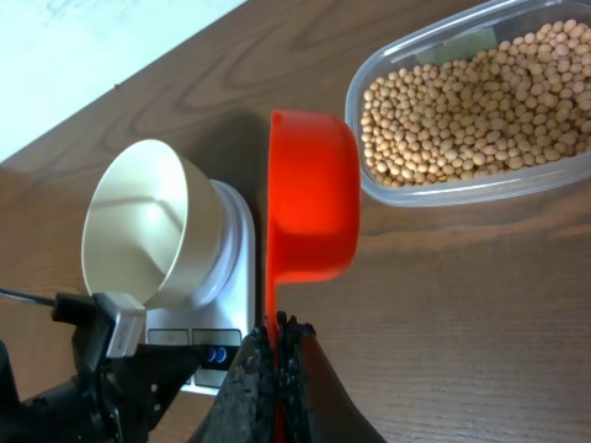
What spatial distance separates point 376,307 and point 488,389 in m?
0.092

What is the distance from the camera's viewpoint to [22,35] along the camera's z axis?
20.87 inches

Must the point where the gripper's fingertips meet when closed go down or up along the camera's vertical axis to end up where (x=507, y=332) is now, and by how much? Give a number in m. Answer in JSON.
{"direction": "down", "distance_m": 0.039}

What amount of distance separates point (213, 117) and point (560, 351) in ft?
1.349

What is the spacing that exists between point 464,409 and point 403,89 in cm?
22.3

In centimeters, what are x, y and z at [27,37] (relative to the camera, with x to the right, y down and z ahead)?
(-38.1, -26.2, 53.6)

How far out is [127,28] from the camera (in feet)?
1.749

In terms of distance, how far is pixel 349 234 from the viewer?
0.328 ft

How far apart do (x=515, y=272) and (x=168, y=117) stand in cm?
46.0

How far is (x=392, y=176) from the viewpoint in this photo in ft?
0.901

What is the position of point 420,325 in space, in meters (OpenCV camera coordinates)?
(0.092, 0.077, 0.302)

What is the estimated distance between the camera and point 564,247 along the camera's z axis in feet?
0.868

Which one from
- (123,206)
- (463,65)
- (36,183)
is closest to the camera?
(463,65)

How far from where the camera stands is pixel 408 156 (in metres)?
0.273

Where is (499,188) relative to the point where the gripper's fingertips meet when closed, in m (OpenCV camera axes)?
(0.119, -0.052, 0.133)

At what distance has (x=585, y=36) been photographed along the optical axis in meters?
0.242

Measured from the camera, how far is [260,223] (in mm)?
411

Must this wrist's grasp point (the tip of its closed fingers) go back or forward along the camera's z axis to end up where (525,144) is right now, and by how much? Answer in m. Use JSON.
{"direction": "forward", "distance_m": 0.149}

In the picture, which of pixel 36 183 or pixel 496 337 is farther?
pixel 36 183

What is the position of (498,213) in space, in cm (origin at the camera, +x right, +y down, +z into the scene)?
(14.2, -0.6, 29.0)

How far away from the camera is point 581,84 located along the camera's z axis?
0.777ft

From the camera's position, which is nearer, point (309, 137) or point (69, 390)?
point (309, 137)

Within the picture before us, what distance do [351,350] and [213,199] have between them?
178 mm

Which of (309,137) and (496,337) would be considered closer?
(309,137)

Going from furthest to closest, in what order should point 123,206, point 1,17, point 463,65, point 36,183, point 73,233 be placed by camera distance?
point 36,183 → point 73,233 → point 1,17 → point 123,206 → point 463,65

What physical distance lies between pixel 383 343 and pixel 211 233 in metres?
0.171

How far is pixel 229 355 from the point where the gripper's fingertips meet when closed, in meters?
0.294
